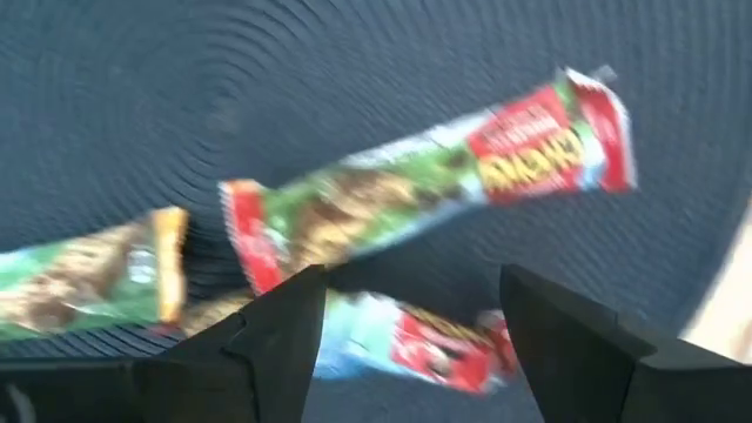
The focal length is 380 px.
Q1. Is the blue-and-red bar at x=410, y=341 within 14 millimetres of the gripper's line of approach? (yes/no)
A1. no

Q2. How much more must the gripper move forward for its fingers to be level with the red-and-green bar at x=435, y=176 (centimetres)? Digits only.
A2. 2.3

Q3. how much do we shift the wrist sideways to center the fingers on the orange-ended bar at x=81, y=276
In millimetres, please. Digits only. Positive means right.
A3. -115

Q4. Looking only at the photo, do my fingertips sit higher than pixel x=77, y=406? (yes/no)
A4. yes

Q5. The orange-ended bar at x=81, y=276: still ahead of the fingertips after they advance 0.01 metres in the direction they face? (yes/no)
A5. yes

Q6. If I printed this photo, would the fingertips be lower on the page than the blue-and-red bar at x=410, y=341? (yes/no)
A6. no

